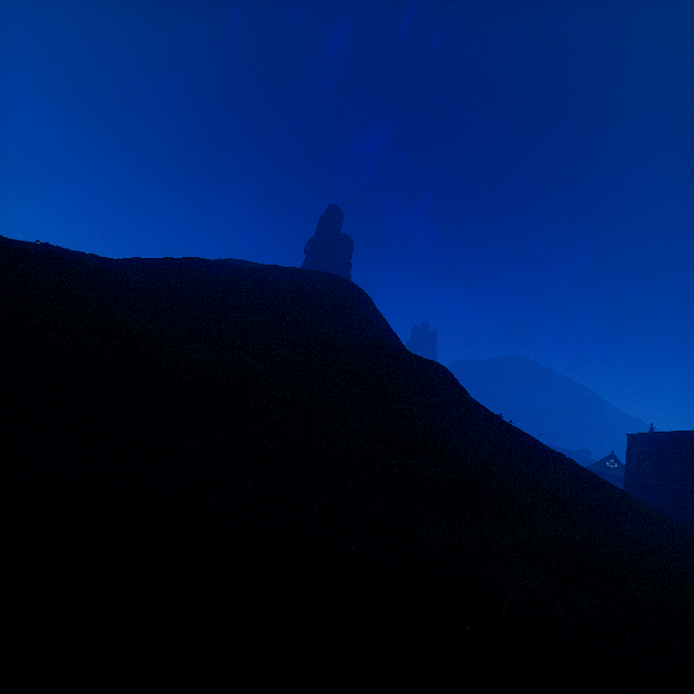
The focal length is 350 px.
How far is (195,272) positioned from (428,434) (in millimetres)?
27760

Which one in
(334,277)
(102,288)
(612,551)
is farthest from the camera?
(334,277)

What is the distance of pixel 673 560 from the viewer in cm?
1909

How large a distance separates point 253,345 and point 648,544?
27.6m

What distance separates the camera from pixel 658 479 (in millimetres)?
43062

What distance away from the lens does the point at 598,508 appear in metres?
24.2

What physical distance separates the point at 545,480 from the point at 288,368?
20479 millimetres

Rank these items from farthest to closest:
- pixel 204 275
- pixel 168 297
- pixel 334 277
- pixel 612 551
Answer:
pixel 334 277, pixel 204 275, pixel 168 297, pixel 612 551

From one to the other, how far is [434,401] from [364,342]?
25.8 ft

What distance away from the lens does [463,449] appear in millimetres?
26953

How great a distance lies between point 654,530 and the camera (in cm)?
2409

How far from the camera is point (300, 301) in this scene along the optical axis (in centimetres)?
3691

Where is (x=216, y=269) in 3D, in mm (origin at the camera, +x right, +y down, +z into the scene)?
(-15133, -8979, 40188)

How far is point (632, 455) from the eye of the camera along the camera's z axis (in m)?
49.8

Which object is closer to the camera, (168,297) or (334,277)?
(168,297)

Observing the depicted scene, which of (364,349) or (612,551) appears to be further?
(364,349)

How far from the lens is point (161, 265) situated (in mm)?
34344

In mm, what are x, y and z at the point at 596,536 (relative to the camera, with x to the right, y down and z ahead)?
(14294, 10821, 19844)

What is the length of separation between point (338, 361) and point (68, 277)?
1690cm

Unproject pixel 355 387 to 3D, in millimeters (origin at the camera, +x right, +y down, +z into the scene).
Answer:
(530, 2648, 22594)

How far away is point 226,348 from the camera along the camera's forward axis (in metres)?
22.9

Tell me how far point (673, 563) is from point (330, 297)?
34.8 metres
